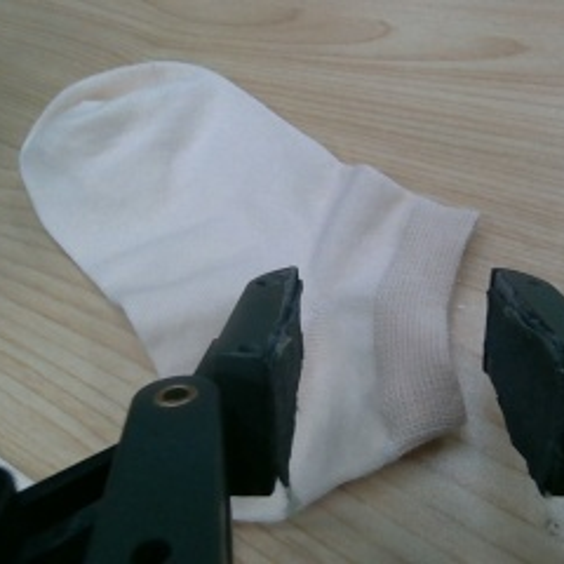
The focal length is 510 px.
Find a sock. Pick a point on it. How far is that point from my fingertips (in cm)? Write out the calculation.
Where the fingertips would meet: at (394, 311), depth ~ 11.2 cm
Sock: at (191, 196), depth ~ 16.6 cm
Forward = object depth - fingertip depth = 16.6 - 11.2 = 5.4 cm
Right of the fingertips ~ -6.2 cm
Down from the fingertips ~ -3.4 cm
Total distance = sqrt(forward**2 + right**2 + down**2) = sqrt(5.4**2 + (-6.2)**2 + (-3.4)**2) = 8.9 cm
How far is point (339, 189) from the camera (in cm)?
15.4
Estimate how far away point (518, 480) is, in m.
0.112
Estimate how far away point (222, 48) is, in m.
0.207
